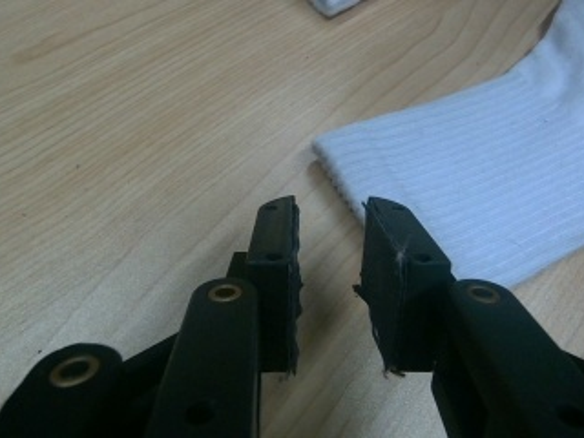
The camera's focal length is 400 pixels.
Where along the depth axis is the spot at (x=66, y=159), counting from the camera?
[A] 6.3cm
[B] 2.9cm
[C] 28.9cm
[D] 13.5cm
[D]
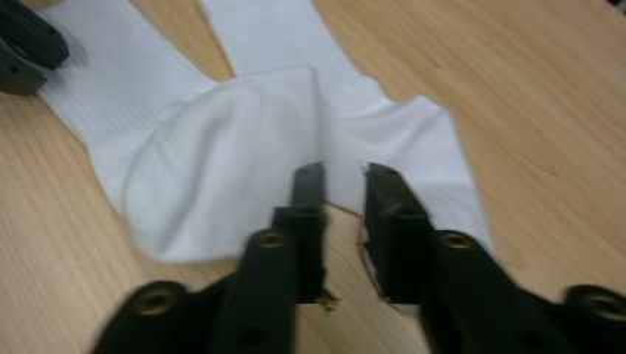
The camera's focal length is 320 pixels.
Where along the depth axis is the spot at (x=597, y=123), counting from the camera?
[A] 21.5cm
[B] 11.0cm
[A]
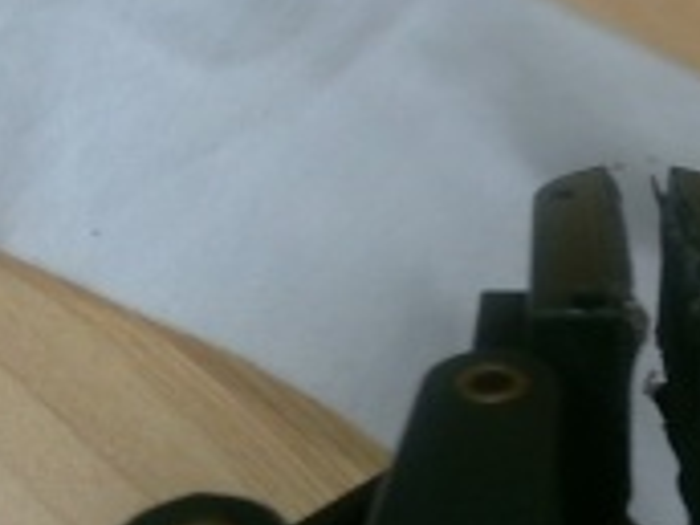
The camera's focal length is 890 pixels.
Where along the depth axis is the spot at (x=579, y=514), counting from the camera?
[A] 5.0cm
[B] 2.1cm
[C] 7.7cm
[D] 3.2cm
[C]
